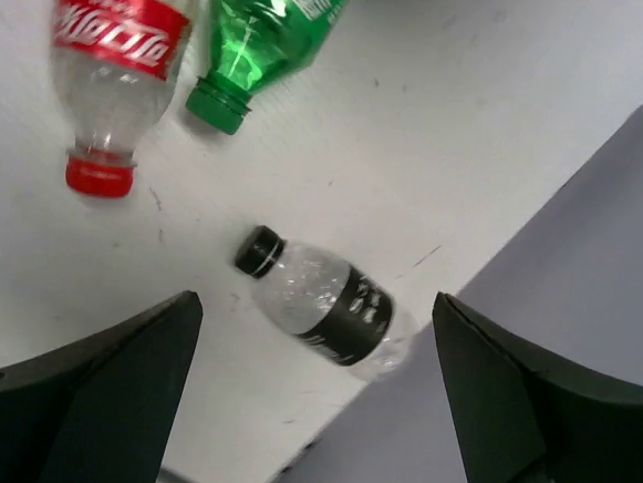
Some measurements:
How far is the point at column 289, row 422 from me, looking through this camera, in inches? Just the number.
14.0
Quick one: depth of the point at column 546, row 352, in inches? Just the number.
3.5
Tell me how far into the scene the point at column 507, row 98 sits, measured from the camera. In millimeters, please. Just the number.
324
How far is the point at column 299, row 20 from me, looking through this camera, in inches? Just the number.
8.1
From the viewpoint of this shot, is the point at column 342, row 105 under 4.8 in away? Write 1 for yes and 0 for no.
0
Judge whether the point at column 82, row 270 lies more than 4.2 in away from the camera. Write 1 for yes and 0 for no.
1
